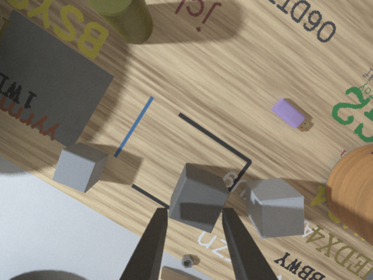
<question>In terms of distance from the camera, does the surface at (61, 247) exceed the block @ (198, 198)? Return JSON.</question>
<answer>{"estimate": true}</answer>
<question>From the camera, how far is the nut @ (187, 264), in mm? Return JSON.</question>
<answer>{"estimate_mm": 183}</answer>
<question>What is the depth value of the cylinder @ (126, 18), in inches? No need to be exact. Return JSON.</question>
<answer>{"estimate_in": 4}</answer>
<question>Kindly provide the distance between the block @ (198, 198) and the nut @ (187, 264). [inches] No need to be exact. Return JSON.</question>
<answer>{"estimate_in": 3}</answer>
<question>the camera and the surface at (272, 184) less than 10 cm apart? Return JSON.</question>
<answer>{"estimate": false}</answer>
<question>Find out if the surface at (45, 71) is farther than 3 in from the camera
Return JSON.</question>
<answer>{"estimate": true}</answer>
